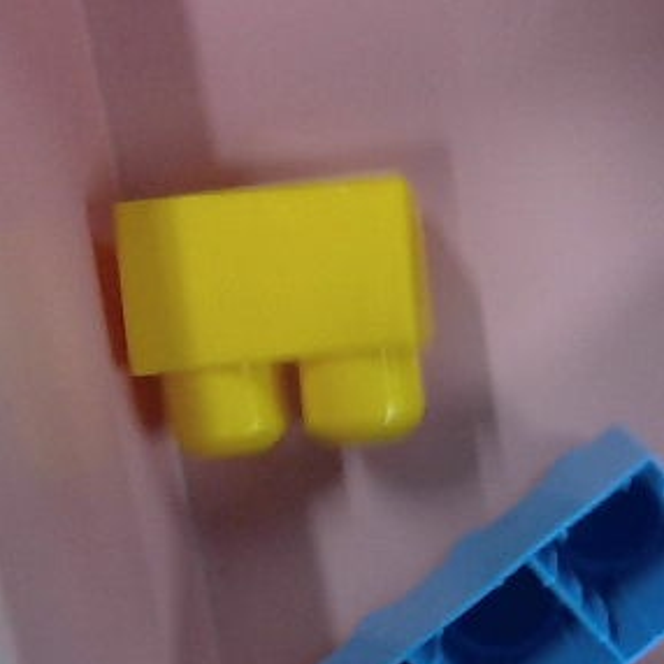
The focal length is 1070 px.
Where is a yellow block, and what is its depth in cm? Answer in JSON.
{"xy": [249, 282], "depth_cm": 24.7}
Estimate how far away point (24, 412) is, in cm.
19.7
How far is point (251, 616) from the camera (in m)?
0.294
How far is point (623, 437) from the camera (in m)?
0.271
